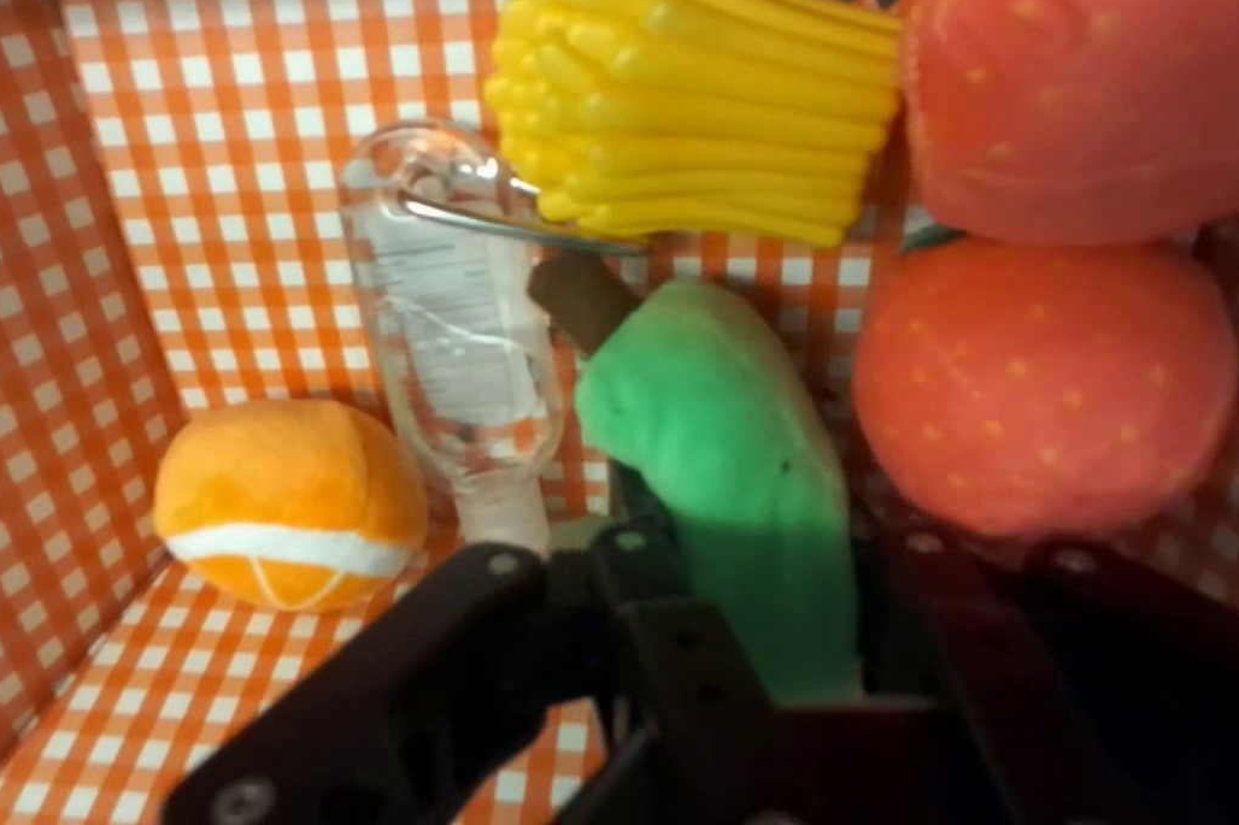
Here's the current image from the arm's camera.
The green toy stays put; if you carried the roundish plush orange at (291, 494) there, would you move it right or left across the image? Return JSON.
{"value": "right"}
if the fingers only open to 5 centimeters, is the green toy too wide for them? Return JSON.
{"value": false}
